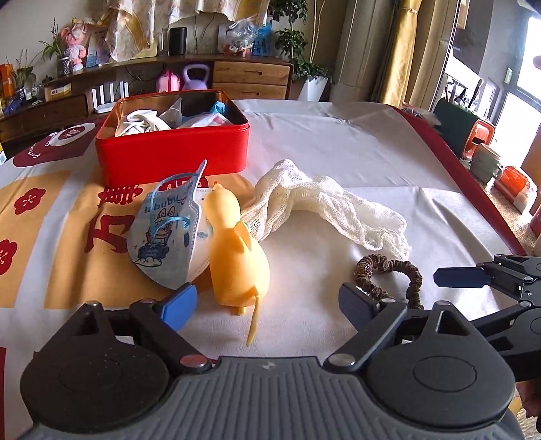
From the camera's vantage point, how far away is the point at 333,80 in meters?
1.645

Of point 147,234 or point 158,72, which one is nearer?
point 147,234

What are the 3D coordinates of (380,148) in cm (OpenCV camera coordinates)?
(22.3, -15.3, 45.0)

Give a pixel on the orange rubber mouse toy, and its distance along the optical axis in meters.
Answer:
(237, 257), 0.161 meters

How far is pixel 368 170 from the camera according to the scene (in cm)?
36.6

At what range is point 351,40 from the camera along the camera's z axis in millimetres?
1359

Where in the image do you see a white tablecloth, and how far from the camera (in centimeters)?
(338, 142), 42.8 centimeters

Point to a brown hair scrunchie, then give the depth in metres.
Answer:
(392,271), 0.217 metres

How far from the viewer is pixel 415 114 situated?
52.4 cm

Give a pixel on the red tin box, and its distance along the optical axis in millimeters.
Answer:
(172, 152), 257 millimeters

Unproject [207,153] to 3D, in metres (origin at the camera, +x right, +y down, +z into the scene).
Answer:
(-0.068, -0.081, 0.273)

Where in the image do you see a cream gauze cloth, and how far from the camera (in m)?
[325,206], 0.217 m

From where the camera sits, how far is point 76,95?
3.578 ft

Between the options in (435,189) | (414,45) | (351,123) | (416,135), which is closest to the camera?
(435,189)

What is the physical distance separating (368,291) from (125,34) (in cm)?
189.7

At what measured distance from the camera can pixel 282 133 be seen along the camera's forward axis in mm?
417

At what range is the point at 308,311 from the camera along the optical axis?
7.08 inches

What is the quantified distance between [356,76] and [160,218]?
1822 millimetres

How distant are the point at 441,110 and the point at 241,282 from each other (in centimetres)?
69.7

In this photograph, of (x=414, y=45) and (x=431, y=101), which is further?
(x=431, y=101)

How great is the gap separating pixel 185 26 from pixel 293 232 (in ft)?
6.065

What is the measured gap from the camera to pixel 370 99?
1.572 m

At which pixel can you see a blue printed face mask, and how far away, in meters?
[166, 230], 0.194 meters
